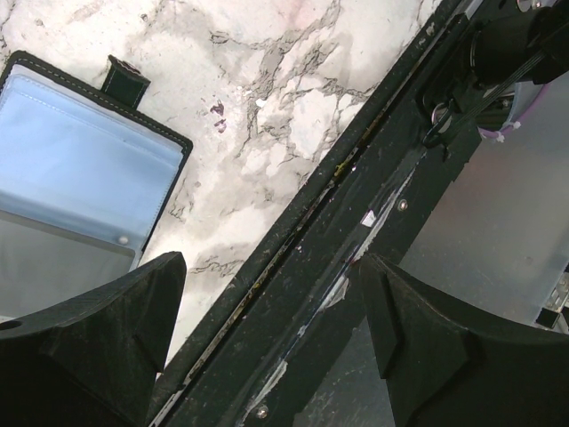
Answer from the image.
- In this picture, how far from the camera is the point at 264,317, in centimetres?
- 30.4 centimetres.
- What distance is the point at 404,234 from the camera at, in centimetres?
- 37.0 centimetres.
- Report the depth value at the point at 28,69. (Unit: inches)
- 7.2 inches.
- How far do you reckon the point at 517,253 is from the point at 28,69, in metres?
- 0.602 metres.
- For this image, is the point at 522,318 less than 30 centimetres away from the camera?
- No.
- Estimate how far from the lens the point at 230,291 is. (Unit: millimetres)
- 281 millimetres.
